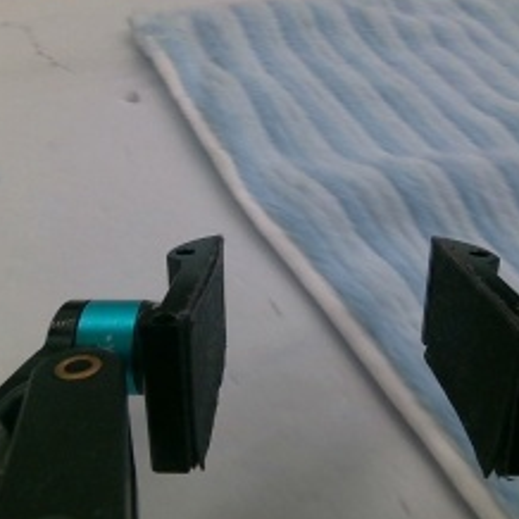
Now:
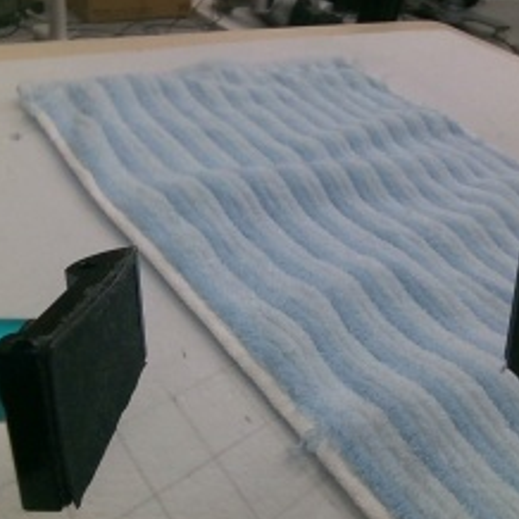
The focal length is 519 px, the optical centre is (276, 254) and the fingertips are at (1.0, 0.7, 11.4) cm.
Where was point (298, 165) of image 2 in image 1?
[516, 151]
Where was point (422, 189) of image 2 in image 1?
out of view
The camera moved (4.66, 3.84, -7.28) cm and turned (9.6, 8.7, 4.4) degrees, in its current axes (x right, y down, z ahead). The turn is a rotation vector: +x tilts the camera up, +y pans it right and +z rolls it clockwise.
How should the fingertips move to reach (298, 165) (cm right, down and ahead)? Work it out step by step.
Same point in image 1: (516, 151)
Lens distortion: small
Without the rotation = (516, 151) rotated by (-9.6, -8.7, -4.4) degrees = (418, 229)
Shift in x = 418 - 298 = 120 px
Pixels from centre = 418 - 276 = 142 px
Depth = (focal length * move right - pixels from centre * move ahead) / shift = (519 * 4.66 - 142 * (-7.28)) / 120 = (2418.54 - (-1033.76)) / 120 = 3452.3 / 120 = 28.8 cm
Right of the camera = (x - centre x) * depth / focal length = (298 - 276) * 28.8 / 519 = 1.2 cm
Down from the camera = (y - centre y) * depth / focal length = (165 - 254) * 28.8 / 519 = -4.9 cm
From the fingertips = (right, down, depth) - fingertips = (1.2, -4.9, 28.8) - (1.0, 0.7, 11.4) = (0.2, -5.6, 17.4) cm
Between the fingers? no
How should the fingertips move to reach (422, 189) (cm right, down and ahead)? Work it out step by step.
Same point in image 1: out of view, so can't triangulate
Depth ≈ 30.1 cm
Right of the camera = (x - centre x) * depth / focal length = (422 - 276) * 30.1 / 519 = 8.5 cm
Down from the camera = (y - centre y) * depth / focal length = (189 - 254) * 30.1 / 519 = -3.8 cm
From the fingertips = (right, down, depth) - fingertips = (8.5, -3.8, 30.1) - (1.0, 0.7, 11.4) = (7.5, -4.5, 18.7) cm
Between the fingers? no
